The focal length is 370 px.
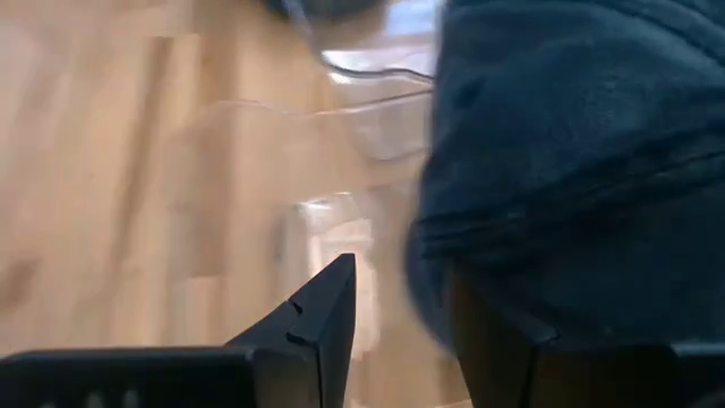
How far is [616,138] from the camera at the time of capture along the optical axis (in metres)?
0.081

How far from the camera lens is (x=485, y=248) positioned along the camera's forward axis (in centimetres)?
9.6

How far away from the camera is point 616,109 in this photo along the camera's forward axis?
0.082 m

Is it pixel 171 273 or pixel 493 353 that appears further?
pixel 171 273

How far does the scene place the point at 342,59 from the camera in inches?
12.84

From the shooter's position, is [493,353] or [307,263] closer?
[493,353]

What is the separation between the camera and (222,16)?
0.357m

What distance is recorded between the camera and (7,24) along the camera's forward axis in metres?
0.371

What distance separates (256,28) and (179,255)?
22.2 cm

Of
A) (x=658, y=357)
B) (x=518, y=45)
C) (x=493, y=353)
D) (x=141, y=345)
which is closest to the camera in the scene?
(x=658, y=357)

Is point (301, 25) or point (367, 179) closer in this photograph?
point (367, 179)

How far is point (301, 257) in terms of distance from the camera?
259mm

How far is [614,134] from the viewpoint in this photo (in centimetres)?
8.1

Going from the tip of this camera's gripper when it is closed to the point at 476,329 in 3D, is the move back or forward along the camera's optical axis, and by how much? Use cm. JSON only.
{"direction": "back", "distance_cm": 2.8}

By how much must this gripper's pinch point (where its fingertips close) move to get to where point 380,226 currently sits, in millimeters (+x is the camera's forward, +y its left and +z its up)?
(156, 2, 3)

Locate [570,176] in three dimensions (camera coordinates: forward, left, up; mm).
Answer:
(85, -47, 6)

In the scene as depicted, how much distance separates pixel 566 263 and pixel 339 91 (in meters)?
0.262

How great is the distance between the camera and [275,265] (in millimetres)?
258

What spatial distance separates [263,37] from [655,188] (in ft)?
1.132

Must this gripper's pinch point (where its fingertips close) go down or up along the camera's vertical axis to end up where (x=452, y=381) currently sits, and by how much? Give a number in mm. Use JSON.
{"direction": "down", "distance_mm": 90}

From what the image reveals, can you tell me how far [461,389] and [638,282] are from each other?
0.563 ft

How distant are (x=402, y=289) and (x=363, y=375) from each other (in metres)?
0.059

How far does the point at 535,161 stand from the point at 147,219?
28.1 centimetres

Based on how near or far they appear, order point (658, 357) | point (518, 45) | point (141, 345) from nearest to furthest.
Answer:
point (658, 357), point (518, 45), point (141, 345)

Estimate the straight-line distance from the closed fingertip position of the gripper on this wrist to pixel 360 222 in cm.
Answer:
15.8

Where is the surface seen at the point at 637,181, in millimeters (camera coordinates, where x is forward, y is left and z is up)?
(78, -58, 5)

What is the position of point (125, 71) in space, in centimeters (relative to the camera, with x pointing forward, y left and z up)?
(33.8, 22.5, 12.3)
